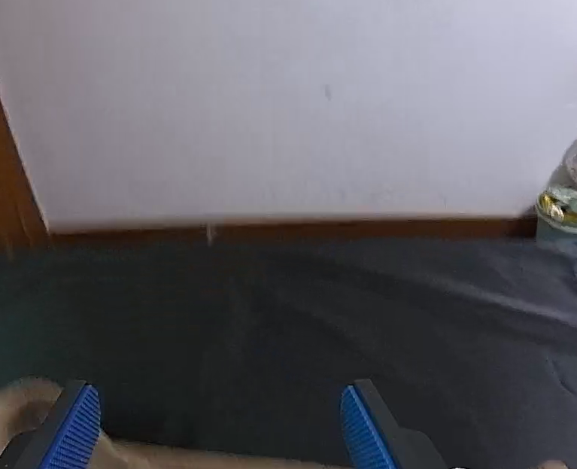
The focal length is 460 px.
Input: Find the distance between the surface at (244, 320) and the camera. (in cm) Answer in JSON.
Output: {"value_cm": 34.9}
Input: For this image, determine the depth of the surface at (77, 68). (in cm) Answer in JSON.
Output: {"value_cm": 136.3}
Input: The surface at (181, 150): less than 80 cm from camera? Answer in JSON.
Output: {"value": false}
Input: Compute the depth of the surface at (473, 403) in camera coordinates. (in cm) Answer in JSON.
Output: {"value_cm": 27.1}
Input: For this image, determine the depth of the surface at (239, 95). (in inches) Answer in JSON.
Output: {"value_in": 53.5}
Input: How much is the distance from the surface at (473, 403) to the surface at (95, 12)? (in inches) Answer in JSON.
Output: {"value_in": 57.6}
